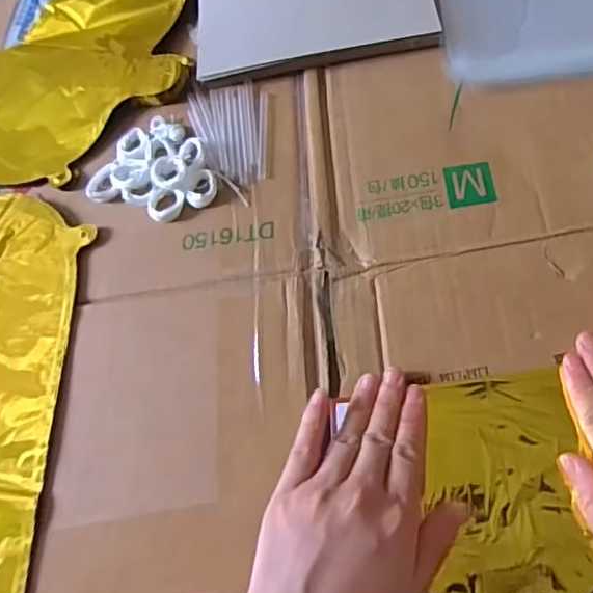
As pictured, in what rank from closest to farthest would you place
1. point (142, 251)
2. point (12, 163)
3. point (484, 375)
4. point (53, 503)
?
1. point (484, 375)
2. point (53, 503)
3. point (142, 251)
4. point (12, 163)

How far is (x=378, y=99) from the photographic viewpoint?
0.456 meters

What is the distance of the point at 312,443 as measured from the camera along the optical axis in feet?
1.192

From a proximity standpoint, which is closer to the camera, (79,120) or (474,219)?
(474,219)

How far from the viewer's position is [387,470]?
0.352 meters

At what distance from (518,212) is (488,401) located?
126 millimetres

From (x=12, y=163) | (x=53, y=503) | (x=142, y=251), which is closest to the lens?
(x=53, y=503)

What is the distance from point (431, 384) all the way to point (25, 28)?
1.576 ft

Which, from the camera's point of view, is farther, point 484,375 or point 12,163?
point 12,163

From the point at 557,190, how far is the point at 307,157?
18.4cm

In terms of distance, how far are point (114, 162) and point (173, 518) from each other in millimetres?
249

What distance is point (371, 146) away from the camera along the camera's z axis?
17.45 inches

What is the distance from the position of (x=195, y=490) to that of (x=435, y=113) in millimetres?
292

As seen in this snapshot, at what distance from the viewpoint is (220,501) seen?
0.390 meters

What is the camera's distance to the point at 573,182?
0.392 meters

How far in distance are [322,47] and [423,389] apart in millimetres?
283

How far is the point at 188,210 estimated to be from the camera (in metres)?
0.460

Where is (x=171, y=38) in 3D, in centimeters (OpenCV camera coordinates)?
(-10.4, -22.0, 51.6)

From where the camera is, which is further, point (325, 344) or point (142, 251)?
point (142, 251)

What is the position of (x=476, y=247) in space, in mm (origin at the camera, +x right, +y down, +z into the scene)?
(121, -33, 397)

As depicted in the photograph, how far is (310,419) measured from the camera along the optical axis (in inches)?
14.51

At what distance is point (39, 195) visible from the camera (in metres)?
0.496

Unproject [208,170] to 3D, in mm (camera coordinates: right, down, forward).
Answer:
(-62, -95, 463)
